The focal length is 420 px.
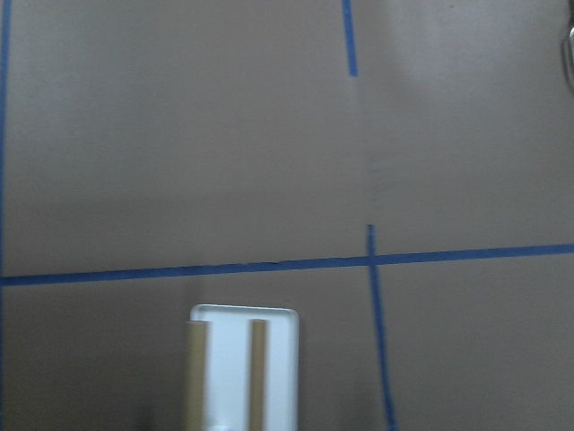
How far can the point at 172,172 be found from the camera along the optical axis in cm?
45.9

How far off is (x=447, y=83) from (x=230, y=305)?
340 millimetres

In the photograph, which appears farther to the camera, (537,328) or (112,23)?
(112,23)

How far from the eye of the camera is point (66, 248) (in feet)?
1.479

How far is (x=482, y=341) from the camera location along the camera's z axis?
42.3cm

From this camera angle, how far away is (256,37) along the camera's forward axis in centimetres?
48.0

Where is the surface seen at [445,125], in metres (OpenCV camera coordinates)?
(0.173, -0.102, 0.458)

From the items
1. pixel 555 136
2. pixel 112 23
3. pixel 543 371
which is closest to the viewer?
pixel 543 371

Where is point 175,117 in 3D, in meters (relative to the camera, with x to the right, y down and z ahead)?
(-0.126, -0.113, 0.468)

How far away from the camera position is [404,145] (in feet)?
1.494

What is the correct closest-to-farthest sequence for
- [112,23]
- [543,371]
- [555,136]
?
[543,371] → [555,136] → [112,23]

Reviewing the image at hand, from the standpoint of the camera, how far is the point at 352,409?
16.44 inches

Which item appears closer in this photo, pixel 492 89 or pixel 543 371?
pixel 543 371

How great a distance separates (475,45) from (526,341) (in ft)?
1.067

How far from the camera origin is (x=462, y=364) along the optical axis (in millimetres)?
421

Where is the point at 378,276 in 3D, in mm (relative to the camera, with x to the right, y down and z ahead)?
(95, 61, 436)

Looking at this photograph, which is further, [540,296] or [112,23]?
[112,23]

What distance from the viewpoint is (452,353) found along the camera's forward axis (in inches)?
16.64

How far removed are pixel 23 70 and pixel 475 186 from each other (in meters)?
0.528

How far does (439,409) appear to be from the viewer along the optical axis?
1.362 ft

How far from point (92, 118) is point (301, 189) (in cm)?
25.0

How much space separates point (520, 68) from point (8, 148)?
582 mm

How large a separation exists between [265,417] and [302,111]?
1.063 ft
